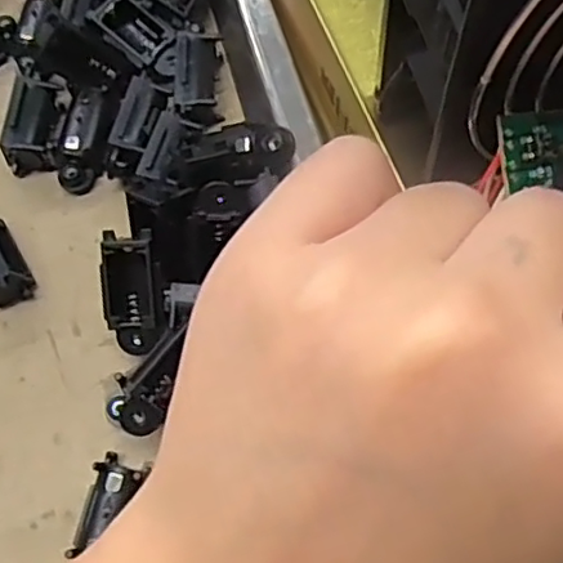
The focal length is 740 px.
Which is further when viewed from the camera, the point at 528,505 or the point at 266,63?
the point at 266,63

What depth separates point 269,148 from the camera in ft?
0.762

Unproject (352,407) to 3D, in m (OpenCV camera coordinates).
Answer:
(0.010, 0.017, 0.099)

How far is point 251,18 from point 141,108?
49 millimetres

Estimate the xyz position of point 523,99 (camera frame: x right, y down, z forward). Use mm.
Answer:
(48, -36, 143)

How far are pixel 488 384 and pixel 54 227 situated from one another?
189 mm

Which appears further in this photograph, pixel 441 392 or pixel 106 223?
pixel 106 223

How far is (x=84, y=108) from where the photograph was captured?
249 mm

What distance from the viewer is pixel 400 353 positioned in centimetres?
9.4

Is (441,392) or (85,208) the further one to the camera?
(85,208)

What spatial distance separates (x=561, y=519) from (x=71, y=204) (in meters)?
0.198

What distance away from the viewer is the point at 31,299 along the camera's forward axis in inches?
9.51

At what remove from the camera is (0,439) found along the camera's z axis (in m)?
0.228

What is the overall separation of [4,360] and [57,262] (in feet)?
0.114

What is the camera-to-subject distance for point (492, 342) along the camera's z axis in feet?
0.305

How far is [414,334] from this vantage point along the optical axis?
0.310 ft

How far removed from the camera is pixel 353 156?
132 mm

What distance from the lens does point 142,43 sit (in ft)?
0.847

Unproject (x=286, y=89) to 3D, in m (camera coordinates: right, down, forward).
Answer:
(0.002, -0.063, 0.242)

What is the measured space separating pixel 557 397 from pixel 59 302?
18.2 cm
